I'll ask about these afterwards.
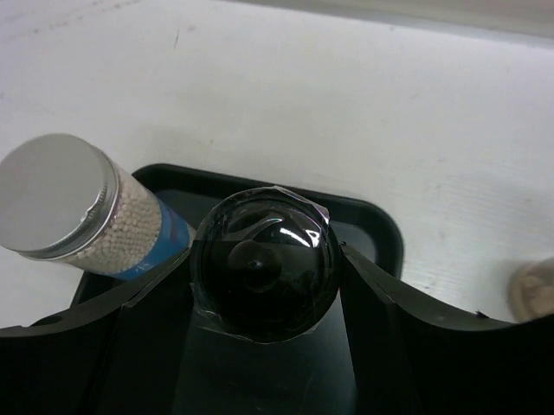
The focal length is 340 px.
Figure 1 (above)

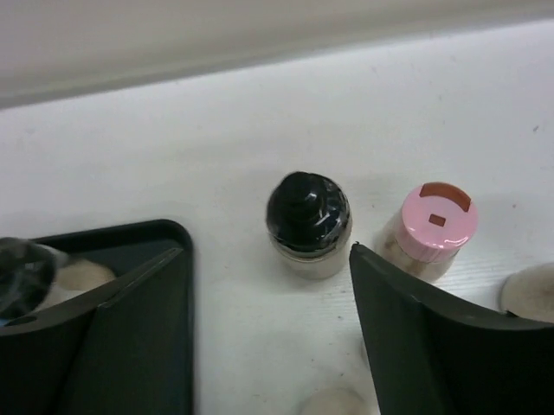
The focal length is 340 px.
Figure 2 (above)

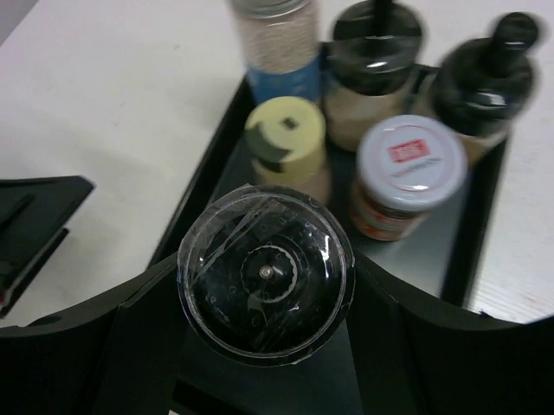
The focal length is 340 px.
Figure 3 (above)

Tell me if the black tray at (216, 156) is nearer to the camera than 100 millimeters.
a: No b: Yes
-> a
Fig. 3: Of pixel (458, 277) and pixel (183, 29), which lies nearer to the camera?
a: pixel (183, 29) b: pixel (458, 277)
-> b
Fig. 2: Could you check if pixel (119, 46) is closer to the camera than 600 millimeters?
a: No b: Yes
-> b
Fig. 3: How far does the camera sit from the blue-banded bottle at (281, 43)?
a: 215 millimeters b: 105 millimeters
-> a
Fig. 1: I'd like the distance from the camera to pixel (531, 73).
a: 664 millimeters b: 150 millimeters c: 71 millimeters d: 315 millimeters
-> d
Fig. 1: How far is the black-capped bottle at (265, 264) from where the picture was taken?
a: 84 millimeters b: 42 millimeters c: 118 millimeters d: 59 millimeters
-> c
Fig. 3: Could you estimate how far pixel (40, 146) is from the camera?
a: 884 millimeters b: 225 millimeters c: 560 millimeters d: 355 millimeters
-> d
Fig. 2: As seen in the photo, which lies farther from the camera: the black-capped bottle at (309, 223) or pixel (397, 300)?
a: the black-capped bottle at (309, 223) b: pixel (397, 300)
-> a
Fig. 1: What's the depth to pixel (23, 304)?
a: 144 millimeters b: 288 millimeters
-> b
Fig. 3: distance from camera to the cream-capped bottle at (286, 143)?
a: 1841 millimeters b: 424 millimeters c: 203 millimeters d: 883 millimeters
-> c
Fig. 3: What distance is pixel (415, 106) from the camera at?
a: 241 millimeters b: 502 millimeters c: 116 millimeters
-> a
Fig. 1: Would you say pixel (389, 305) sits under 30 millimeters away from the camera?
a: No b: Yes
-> a
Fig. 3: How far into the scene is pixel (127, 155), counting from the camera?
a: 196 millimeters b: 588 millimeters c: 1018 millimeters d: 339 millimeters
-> d
